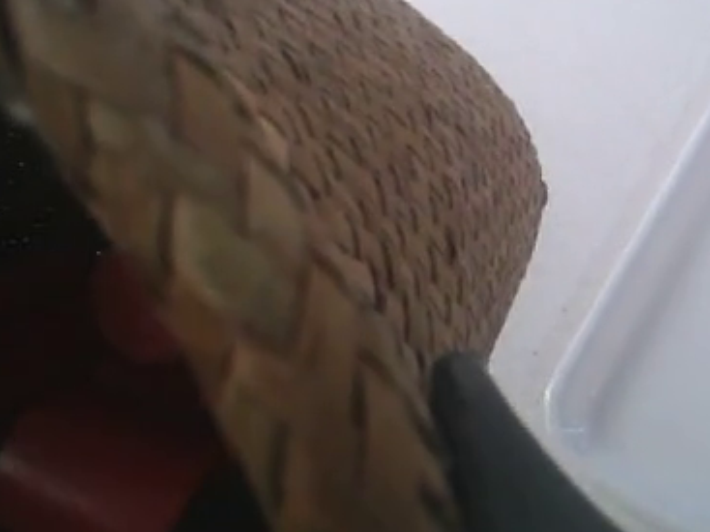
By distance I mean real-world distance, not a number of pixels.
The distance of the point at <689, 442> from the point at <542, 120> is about 0.168m.
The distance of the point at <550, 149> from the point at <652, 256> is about 0.074m.
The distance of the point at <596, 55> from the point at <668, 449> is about 0.200m.
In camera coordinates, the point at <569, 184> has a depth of 0.454m.
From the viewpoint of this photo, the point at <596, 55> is 0.479m away.
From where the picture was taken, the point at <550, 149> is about 0.464m away.
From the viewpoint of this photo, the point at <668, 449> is 0.399m away.
